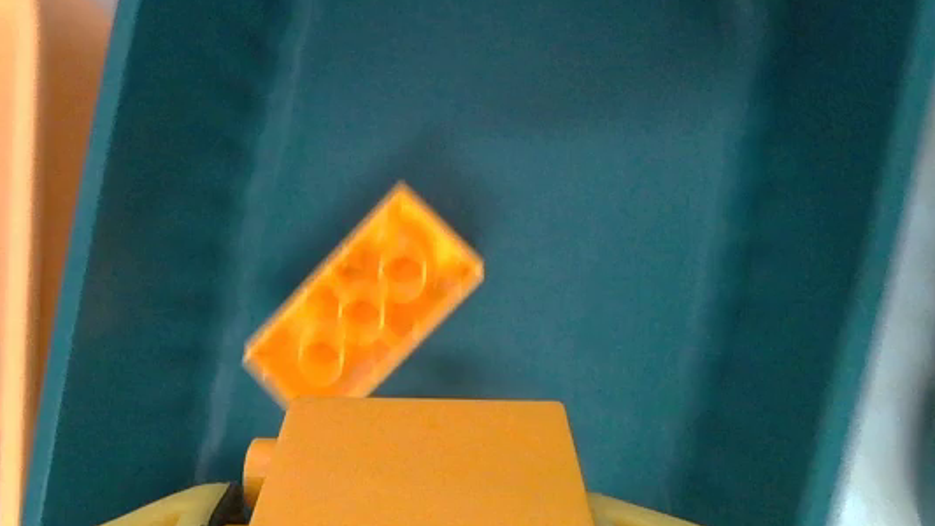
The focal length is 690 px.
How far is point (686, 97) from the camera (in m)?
0.19
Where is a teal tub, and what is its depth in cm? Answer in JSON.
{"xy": [641, 58], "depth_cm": 19.4}
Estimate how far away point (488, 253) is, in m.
0.20
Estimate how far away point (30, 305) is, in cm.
16.1
